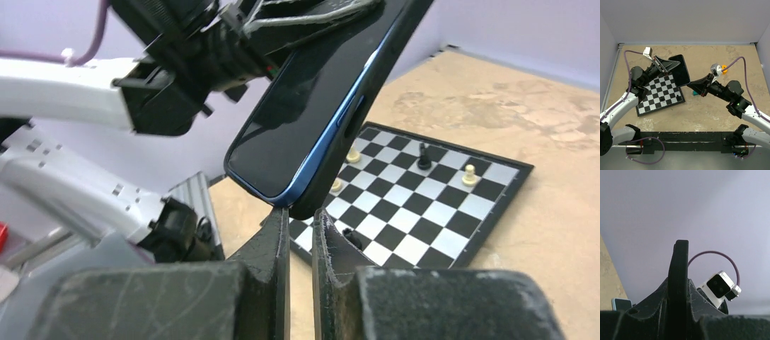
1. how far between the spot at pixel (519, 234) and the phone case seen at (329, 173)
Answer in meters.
0.390 m
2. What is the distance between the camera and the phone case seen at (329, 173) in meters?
0.135 m
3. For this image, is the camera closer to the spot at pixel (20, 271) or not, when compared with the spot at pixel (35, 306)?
No
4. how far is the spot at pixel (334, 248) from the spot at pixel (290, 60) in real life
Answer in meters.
0.127 m
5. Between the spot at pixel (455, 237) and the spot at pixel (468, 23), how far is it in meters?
0.581 m
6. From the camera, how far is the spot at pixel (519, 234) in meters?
0.403 m
